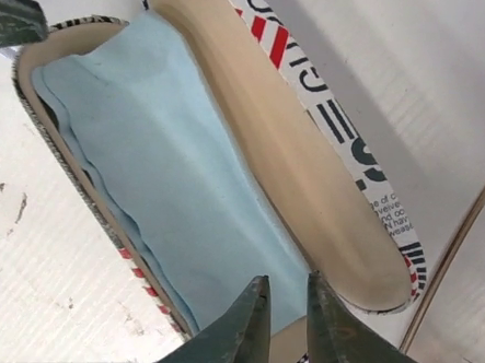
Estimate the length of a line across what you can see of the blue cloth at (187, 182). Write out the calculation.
Physical size ≈ 5.2 cm
Endpoints: (120, 220), (241, 154)
Size in pixels = sqrt((241 - 120)^2 + (220 - 154)^2) = 138 px
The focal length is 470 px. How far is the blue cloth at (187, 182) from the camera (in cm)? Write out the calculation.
Depth = focal length * physical size / size in pixels = 470 * 5.2 / 138 = 17.7 cm
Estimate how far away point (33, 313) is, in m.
0.253
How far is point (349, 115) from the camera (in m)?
0.186
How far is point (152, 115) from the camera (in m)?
0.184
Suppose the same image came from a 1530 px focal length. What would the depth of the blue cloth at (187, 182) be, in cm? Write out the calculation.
Depth = focal length * physical size / size in pixels = 1530 * 5.2 / 138 = 57.7 cm
